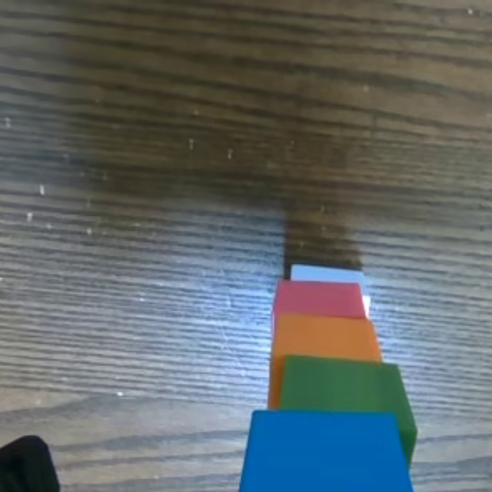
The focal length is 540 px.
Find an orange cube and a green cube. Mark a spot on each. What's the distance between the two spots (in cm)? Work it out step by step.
Orange cube: at (309, 336), depth ≈ 13.2 cm
Green cube: at (328, 386), depth ≈ 11.6 cm
Difference in the image plane ≈ 1.1 cm
Depth difference = 13.2 − 11.6 = 1.6 cm
Distance = √(difference in the image plane² + depth difference²) = √(1.1² + 1.6²) = 1.9 cm
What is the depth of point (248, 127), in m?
0.178
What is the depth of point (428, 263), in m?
0.195
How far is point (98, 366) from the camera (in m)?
0.208
